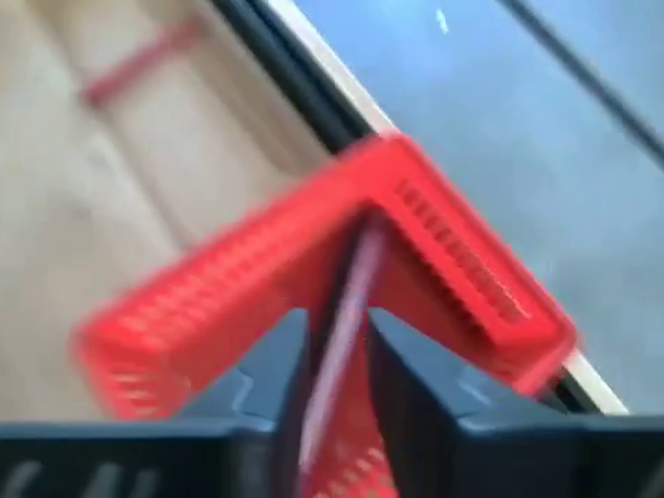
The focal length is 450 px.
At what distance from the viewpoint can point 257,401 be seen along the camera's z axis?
62 mm

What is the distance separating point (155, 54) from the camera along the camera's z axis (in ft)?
0.827

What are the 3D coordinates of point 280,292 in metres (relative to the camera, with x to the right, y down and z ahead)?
(-0.026, 0.021, 0.217)

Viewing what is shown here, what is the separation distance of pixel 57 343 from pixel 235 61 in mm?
181

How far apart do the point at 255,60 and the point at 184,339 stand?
0.172 metres

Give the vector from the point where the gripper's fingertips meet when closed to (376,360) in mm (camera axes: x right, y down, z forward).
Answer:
(7, 5, -15)

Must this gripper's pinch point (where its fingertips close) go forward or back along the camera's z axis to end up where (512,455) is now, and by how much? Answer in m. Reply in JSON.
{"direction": "back", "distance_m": 0.062}

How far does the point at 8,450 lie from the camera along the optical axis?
0.109ft

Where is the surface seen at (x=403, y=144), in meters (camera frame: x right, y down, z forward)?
(0.029, -0.043, 0.188)

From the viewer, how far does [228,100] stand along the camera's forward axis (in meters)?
0.251

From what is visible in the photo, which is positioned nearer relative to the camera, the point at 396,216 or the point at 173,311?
the point at 173,311

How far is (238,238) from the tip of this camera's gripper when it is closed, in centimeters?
7.1

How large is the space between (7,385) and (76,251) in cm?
6.6

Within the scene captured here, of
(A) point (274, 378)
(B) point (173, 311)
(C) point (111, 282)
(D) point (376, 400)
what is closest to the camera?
(A) point (274, 378)

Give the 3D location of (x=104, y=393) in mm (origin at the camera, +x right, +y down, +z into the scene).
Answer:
(-74, 47, 140)

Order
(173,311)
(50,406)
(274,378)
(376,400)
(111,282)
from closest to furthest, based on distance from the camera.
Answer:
(274,378) → (376,400) → (173,311) → (50,406) → (111,282)

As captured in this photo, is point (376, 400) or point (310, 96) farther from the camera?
point (310, 96)

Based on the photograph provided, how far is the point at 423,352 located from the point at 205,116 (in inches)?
8.17

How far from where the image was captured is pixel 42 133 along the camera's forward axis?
0.224 metres

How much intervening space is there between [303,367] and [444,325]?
152 millimetres

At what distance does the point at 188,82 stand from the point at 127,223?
91 millimetres

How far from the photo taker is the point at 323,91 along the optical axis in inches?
9.58

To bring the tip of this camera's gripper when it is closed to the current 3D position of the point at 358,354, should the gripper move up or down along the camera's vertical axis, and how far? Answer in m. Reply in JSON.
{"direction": "down", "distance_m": 0.032}

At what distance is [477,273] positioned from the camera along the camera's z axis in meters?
0.195

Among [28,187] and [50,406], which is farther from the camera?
[28,187]

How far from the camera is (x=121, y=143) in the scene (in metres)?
0.230

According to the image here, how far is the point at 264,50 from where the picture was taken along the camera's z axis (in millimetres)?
251
